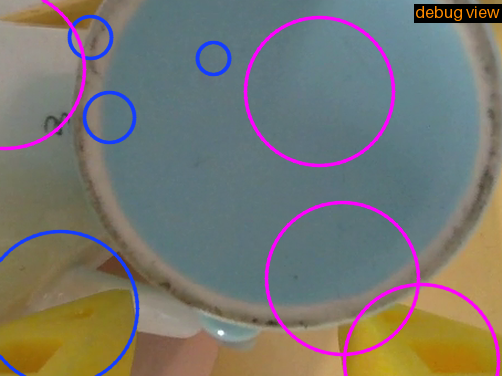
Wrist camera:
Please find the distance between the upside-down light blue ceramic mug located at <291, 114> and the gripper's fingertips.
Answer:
5.4 centimetres
